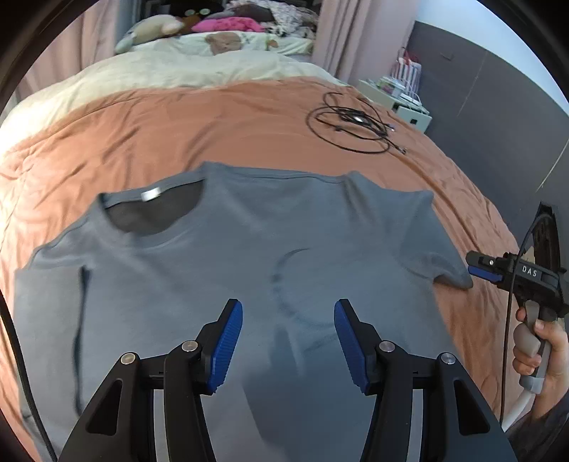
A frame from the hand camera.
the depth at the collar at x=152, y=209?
9.2 inches
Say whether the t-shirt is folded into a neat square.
No, it's spread out.
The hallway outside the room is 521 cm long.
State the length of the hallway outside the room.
521 cm
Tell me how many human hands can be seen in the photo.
One human hand can be seen.
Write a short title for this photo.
Grey t-shirt spread on a bed
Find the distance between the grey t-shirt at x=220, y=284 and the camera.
8.0 inches
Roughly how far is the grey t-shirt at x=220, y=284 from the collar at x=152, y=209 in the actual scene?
5.3 inches
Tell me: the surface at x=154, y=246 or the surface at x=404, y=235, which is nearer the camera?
the surface at x=154, y=246
